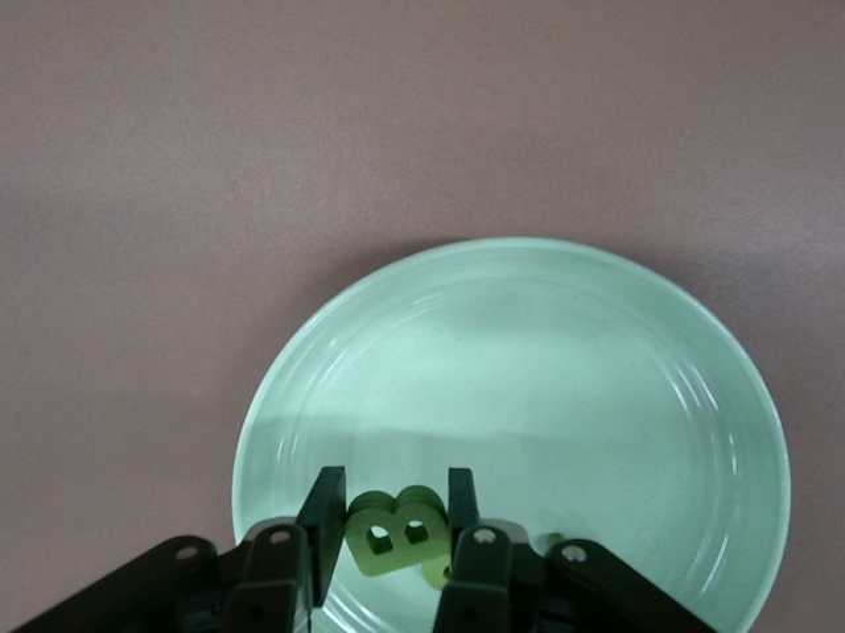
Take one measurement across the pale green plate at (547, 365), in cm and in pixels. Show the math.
Actual size ≈ 18.3 cm
Opposite edges: (272, 365), (787, 465)
Size in the image = √((787 − 272)² + (465 − 365)²) = 525 px
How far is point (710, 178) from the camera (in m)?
0.19
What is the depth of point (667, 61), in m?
0.18
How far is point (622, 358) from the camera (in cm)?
19.6
